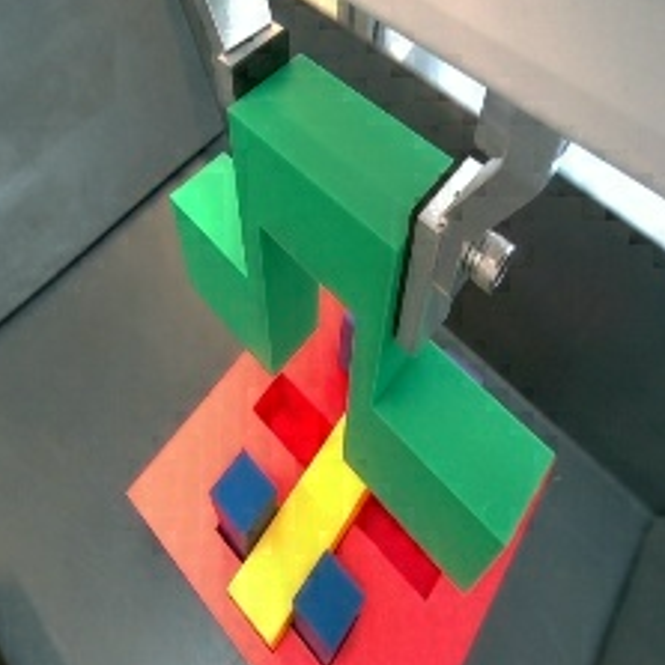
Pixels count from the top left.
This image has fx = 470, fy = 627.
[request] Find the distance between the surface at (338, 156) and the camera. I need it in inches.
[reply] about 4.9 inches
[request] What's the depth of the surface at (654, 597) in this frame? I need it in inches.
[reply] about 14.0 inches
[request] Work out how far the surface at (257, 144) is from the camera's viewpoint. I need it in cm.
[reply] about 13.2 centimetres
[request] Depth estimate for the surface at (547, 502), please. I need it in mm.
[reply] about 404 millimetres
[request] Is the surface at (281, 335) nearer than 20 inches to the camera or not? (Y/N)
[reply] Y
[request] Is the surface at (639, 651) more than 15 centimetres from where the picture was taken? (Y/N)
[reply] Y
